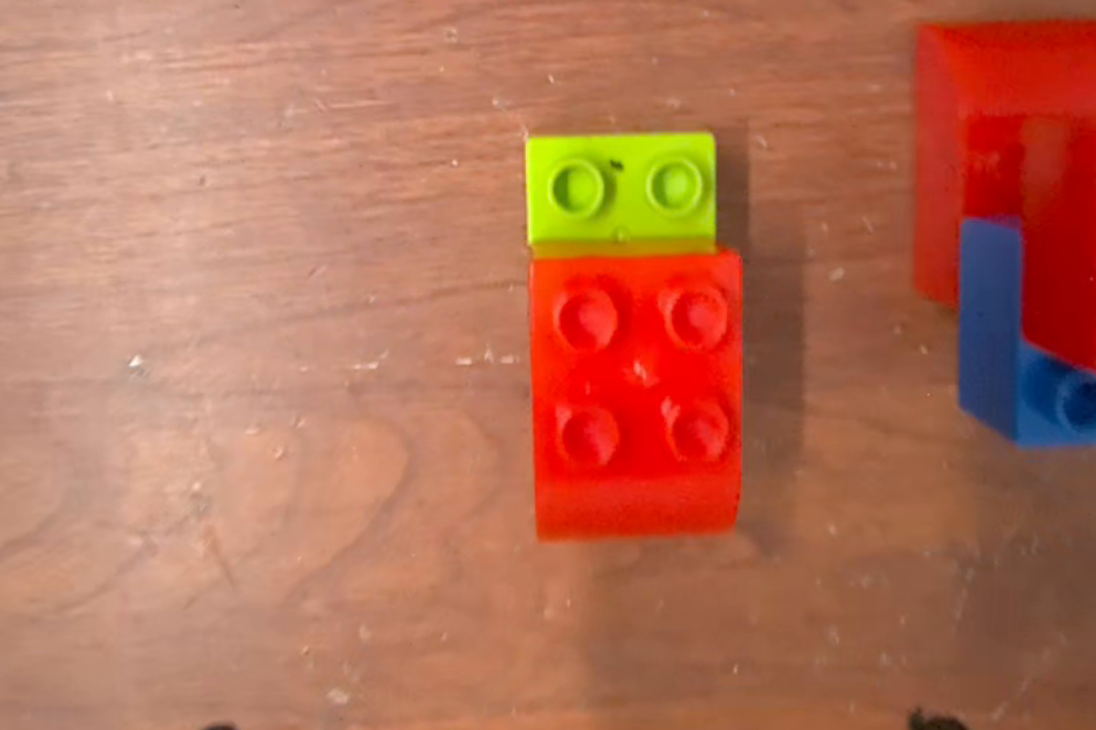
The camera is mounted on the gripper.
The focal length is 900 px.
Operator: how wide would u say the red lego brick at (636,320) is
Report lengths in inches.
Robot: about 1.3 in
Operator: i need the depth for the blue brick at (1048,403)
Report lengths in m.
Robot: about 0.137 m
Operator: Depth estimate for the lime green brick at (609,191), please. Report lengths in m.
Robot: about 0.149 m
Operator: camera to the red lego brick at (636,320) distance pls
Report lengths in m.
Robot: about 0.139 m
